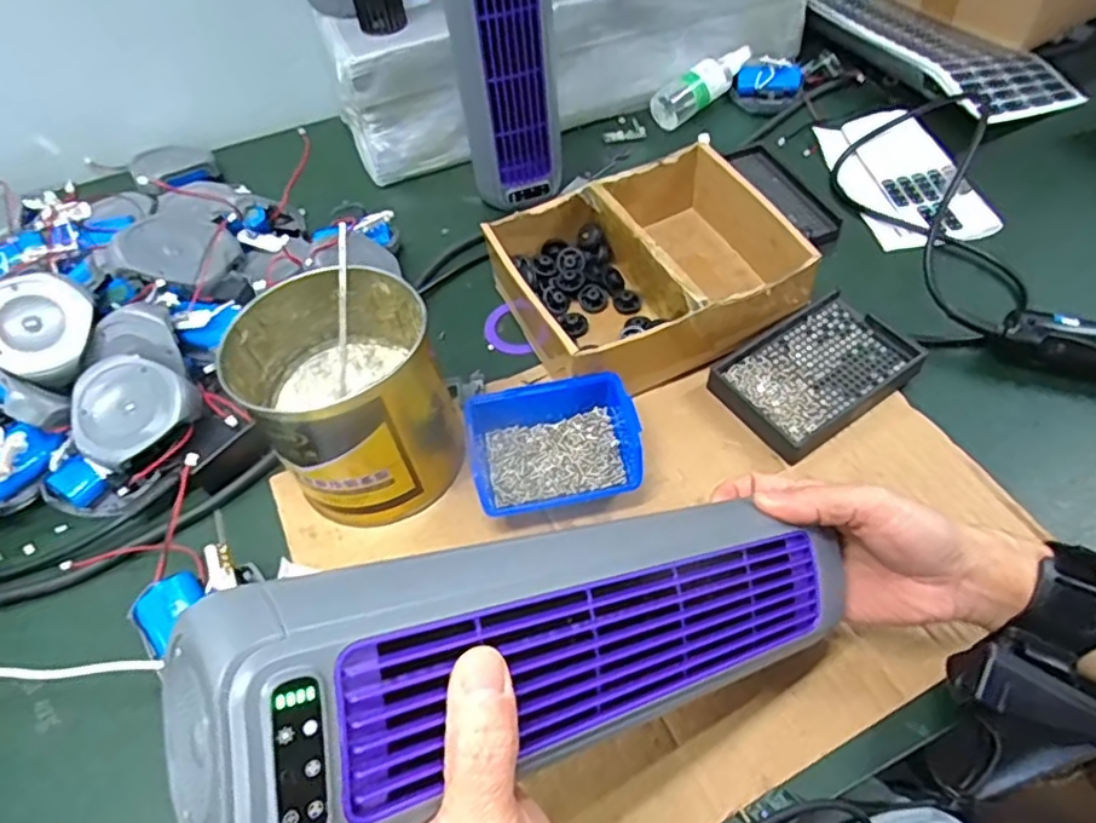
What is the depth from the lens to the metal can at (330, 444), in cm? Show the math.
Opposite edges: (277, 284), (439, 498)
Real size across the view ~ 17.8 cm
Size in the image = sqrt((439 - 277)**2 + (498 - 284)**2) = 268 px
Focal length ~ 700 px
Depth = focal length * real size / size in the image = 700 * 17.8 / 268 = 46.5 cm
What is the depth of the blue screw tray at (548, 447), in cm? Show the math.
Opposite edges: (468, 459), (641, 429)
Real size across the view ~ 12.0 cm
Size in the image = sqrt((641 - 468)**2 + (459 - 429)**2) = 176 px
Depth = focal length * real size / size in the image = 700 * 12.0 / 176 = 47.7 cm
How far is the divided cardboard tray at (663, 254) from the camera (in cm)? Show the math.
Opposite edges: (524, 338), (799, 229)
Real size across the view ~ 23.3 cm
Size in the image = sqrt((799 - 524)**2 + (338 - 229)**2) = 296 px
Depth = focal length * real size / size in the image = 700 * 23.3 / 296 = 55.1 cm
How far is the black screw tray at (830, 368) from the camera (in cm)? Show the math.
Opposite edges: (743, 422), (882, 323)
Real size across the view ~ 12.8 cm
Size in the image = sqrt((882 - 743)**2 + (422 - 323)**2) = 171 px
Depth = focal length * real size / size in the image = 700 * 12.8 / 171 = 52.4 cm
